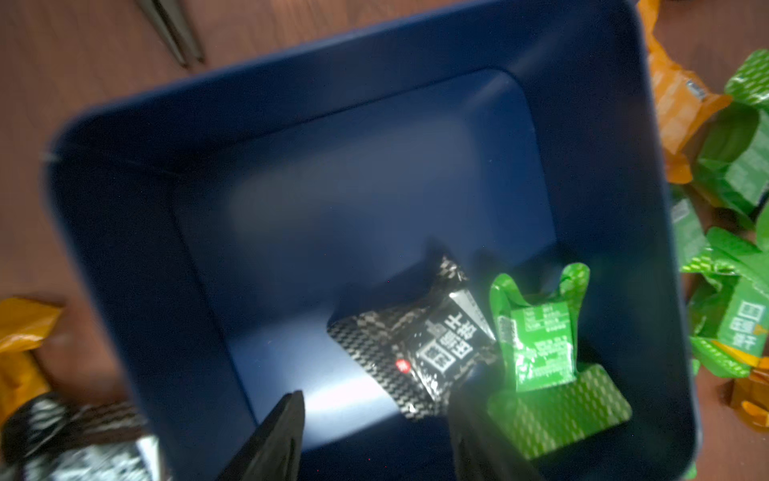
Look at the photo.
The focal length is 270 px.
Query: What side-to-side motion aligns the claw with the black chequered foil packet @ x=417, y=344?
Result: 0.018 m to the right
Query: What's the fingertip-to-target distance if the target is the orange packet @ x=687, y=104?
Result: Roughly 0.210 m
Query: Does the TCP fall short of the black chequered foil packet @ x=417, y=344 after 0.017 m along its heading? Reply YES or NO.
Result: YES
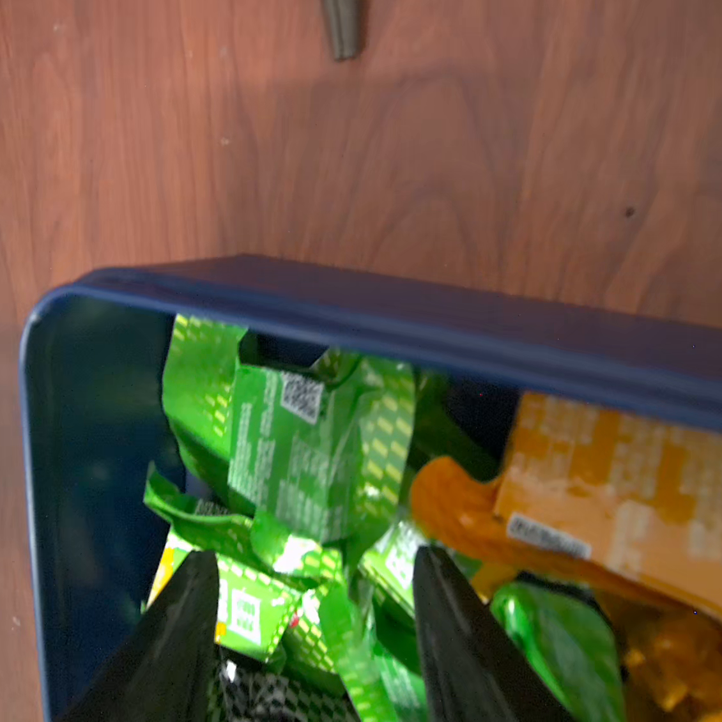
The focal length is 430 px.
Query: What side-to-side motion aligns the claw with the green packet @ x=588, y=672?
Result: 0.043 m to the right
